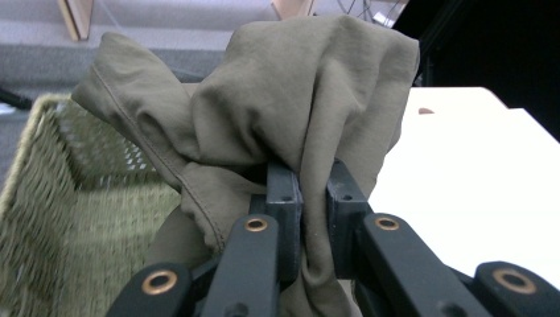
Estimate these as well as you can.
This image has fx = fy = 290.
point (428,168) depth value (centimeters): 46.0
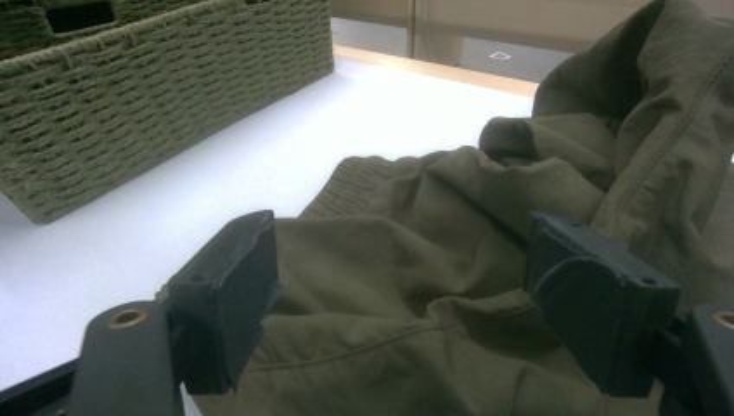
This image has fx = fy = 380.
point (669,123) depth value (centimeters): 15.8
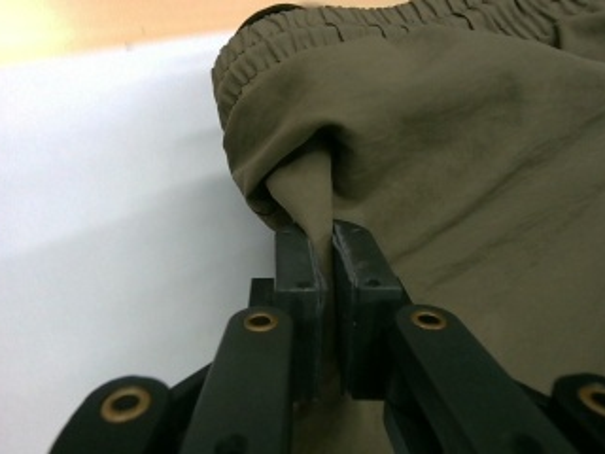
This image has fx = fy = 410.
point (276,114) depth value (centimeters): 11.3
